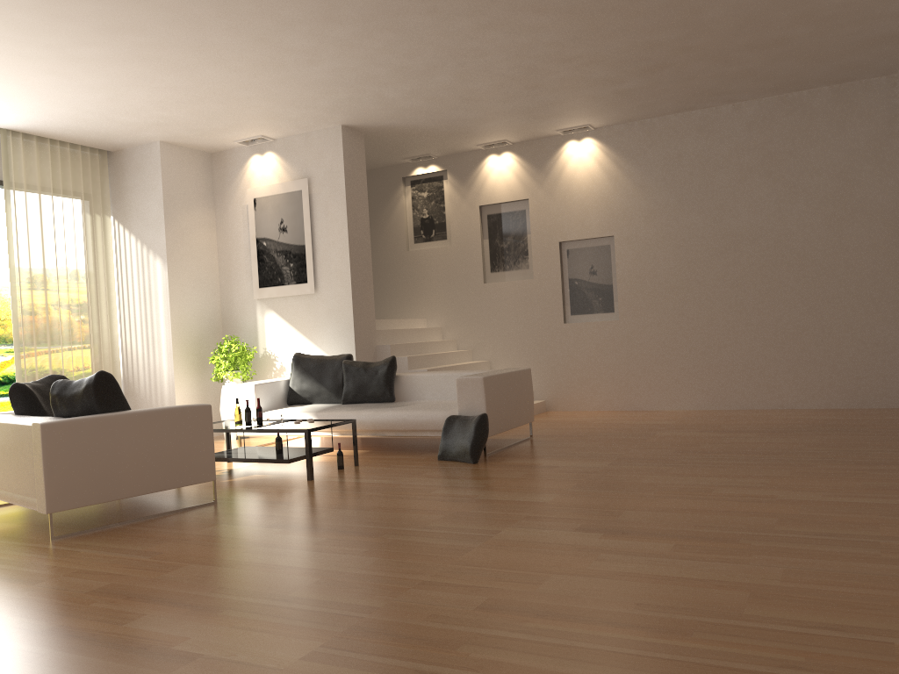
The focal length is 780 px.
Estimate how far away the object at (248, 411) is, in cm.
711.7
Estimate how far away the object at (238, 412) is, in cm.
716.4
